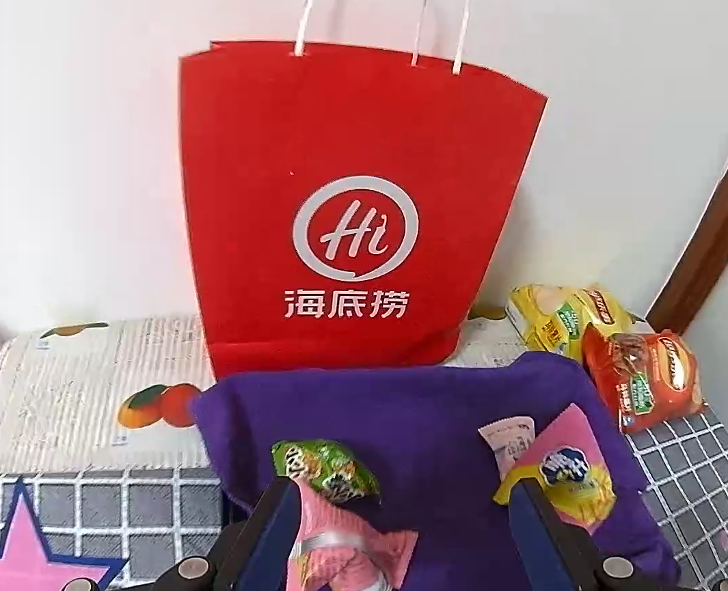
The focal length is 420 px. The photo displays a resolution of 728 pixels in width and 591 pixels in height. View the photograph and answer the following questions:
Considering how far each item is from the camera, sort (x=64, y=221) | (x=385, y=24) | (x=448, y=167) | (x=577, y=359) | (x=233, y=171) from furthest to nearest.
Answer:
(x=577, y=359), (x=64, y=221), (x=385, y=24), (x=448, y=167), (x=233, y=171)

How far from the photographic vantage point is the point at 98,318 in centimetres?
39.7

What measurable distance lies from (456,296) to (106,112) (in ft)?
1.12

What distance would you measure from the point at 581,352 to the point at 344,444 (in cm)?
26.9

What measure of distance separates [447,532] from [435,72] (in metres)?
0.31

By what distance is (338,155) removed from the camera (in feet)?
0.80

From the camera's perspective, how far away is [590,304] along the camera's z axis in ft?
1.45

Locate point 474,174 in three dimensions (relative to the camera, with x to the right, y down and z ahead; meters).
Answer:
(0.071, -0.083, 0.268)

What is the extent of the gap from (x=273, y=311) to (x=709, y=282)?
67.0 cm

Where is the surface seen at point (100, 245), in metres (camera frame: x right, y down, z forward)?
(-0.259, -0.061, 0.356)

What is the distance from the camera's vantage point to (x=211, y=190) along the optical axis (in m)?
0.24

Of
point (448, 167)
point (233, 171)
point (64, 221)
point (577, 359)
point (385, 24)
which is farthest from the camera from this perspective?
point (577, 359)

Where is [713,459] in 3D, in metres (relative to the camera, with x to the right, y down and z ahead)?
(0.418, 0.175, 0.344)

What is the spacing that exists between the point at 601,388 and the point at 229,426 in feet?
1.14

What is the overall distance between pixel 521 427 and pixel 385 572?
18.3 centimetres

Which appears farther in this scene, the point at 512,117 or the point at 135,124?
the point at 135,124

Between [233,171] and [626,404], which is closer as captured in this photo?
[233,171]

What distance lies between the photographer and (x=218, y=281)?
28.9cm

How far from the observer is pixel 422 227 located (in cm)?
28.8

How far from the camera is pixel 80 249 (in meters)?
0.35

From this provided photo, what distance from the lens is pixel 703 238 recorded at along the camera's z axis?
51.1 cm

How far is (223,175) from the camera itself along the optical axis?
0.24 metres

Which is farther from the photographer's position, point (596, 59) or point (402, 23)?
point (596, 59)
